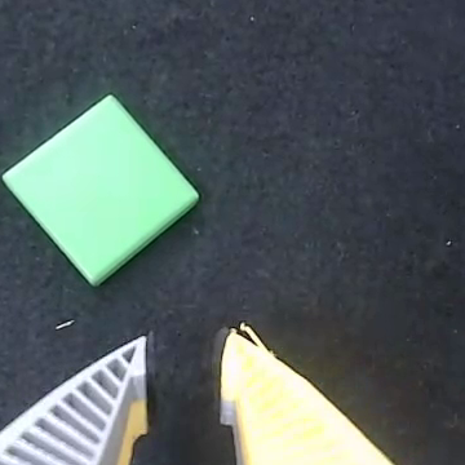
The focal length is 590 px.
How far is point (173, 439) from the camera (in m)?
0.142
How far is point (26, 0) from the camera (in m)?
0.152
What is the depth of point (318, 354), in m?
0.148
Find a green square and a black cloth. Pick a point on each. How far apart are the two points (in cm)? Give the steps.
Green square: at (101, 187), depth ≈ 14.0 cm
Black cloth: at (433, 118), depth ≈ 15.9 cm
Difference in the image plane ≈ 8.9 cm
Depth difference = 15.9 - 14.0 = 1.9 cm
Distance = √(difference in the image plane² + depth difference²) = √(8.9² + 1.9²) = 9.1 cm
